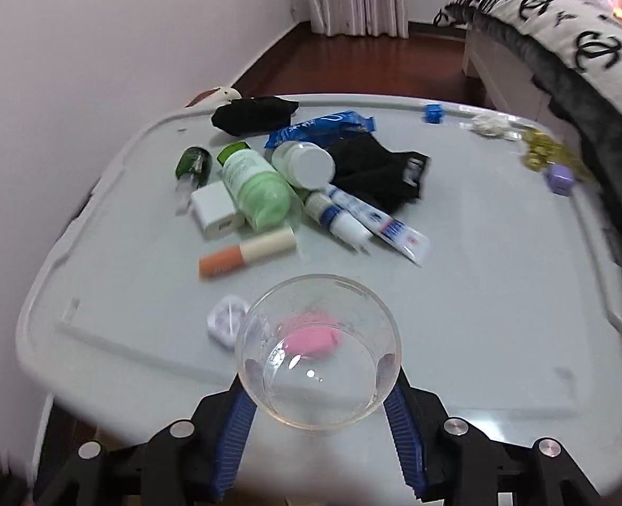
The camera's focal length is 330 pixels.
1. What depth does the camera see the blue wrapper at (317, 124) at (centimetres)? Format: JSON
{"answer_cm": 32.3}
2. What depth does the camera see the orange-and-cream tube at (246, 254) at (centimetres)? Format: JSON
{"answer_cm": 26.1}
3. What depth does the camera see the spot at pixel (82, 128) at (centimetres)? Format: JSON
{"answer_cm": 46.5}
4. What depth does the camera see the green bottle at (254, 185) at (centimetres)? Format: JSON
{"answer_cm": 26.2}
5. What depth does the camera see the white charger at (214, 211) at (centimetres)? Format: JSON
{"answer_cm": 28.6}
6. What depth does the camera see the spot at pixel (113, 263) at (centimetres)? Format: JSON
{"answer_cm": 29.2}
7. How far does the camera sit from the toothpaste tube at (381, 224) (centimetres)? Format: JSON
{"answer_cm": 26.3}
